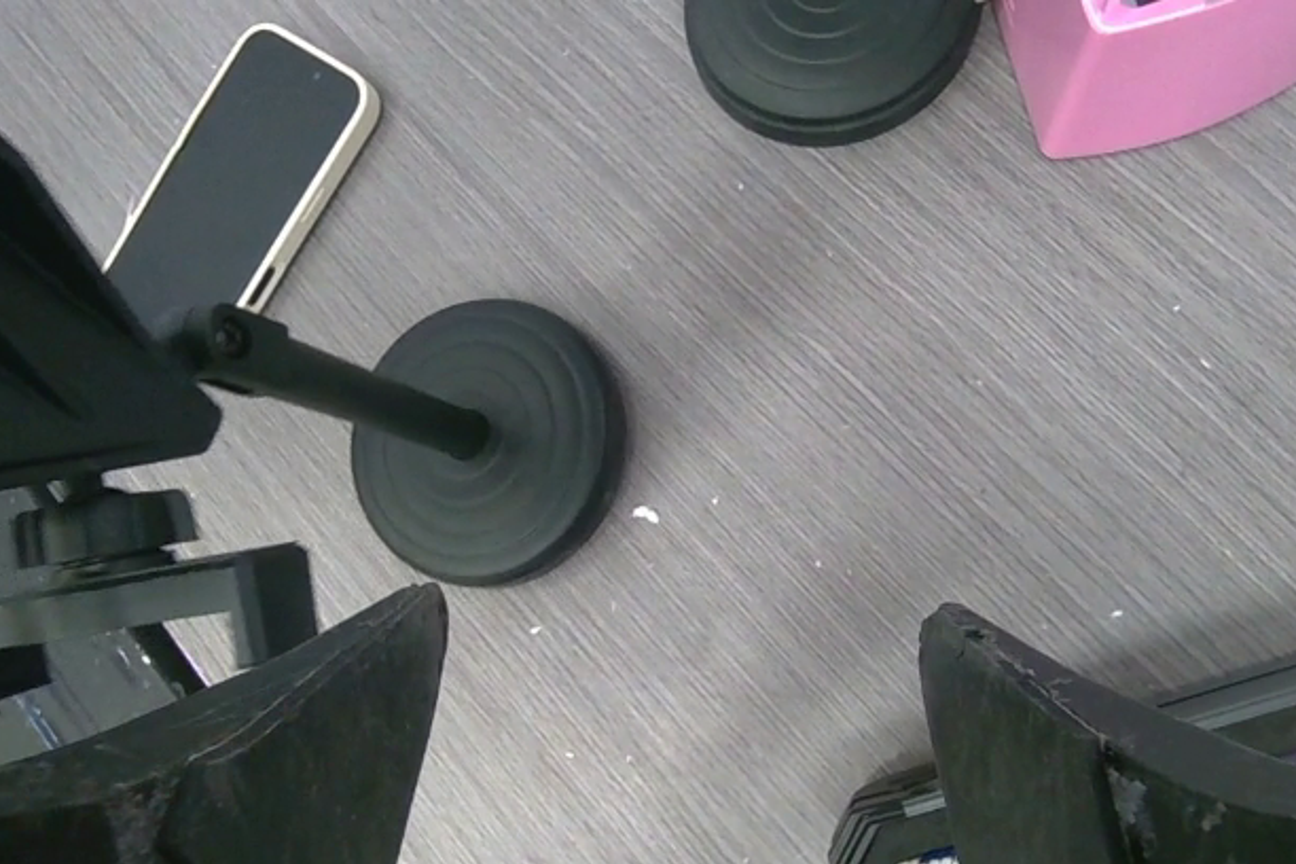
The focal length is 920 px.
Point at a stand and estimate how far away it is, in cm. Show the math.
Pixel: (824, 73)
Opposite edges: (699, 73), (956, 73)
Apparent span = 956 - 699 = 257 px
Actual span ≈ 9.5 cm
Distance from the camera = focal length · actual span / apparent span = 920 · 9.5 / 257 = 34.0 cm
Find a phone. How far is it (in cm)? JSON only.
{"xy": [282, 121], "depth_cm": 38.9}
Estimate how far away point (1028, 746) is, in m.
0.101
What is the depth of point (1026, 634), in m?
0.320
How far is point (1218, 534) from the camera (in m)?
0.309
